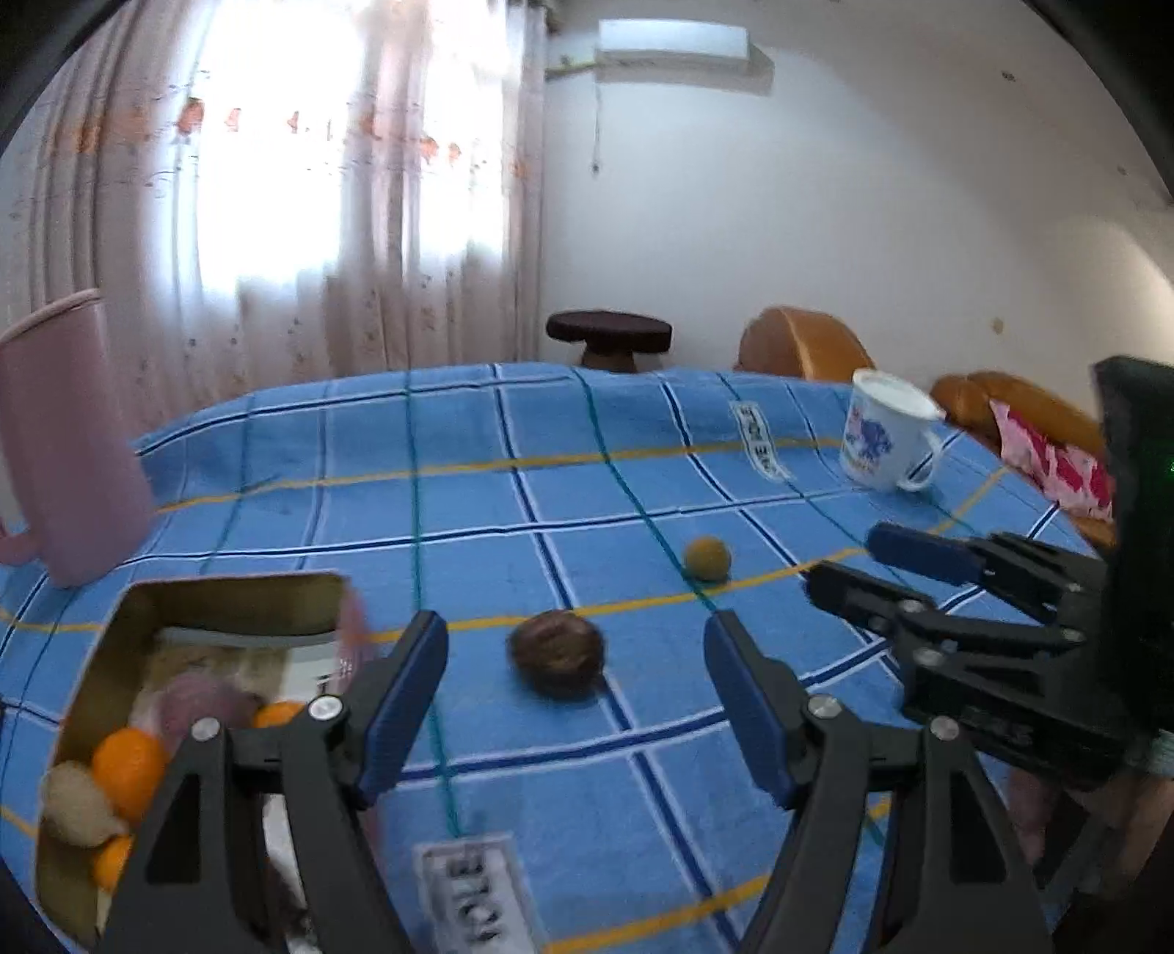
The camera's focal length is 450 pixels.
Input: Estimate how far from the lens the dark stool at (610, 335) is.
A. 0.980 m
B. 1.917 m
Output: B.
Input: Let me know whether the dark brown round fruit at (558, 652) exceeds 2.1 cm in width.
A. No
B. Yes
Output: B.
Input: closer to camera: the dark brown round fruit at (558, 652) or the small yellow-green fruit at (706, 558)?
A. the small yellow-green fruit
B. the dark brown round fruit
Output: B.
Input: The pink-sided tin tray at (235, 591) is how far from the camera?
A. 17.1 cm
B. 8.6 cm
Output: A.
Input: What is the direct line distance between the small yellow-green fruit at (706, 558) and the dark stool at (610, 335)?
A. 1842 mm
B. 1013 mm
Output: A.
